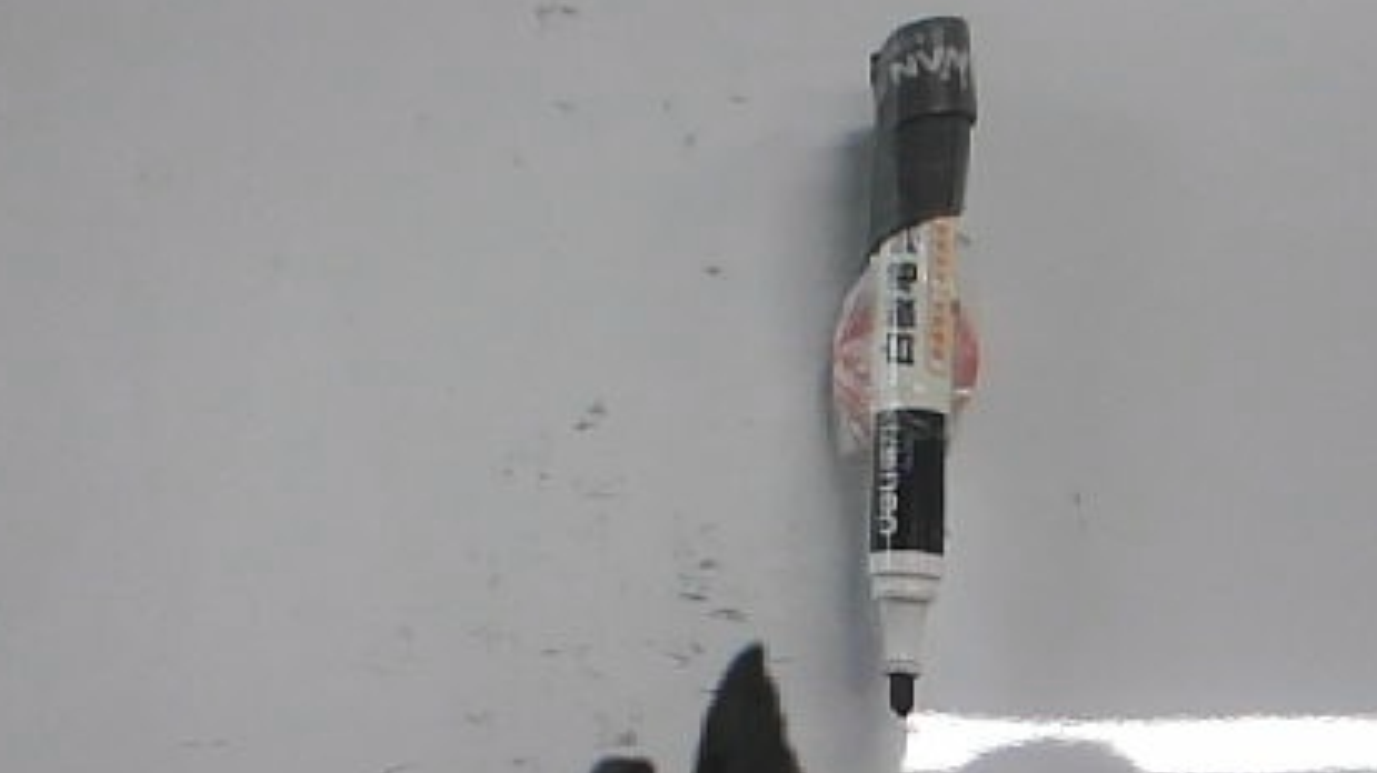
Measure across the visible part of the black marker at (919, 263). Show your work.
Physical size ≈ 13.8 cm
Edge pixels: (912, 708), (924, 22)
Size in the image = sqrt((924 - 912)^2 + (708 - 22)^2) = 686 px
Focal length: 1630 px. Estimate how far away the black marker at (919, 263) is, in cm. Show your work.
Distance = focal length * physical size / size in the image = 1630 * 13.8 / 686 = 32.8 cm
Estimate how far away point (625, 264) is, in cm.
36.0
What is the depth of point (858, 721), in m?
0.34
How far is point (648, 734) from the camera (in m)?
0.34
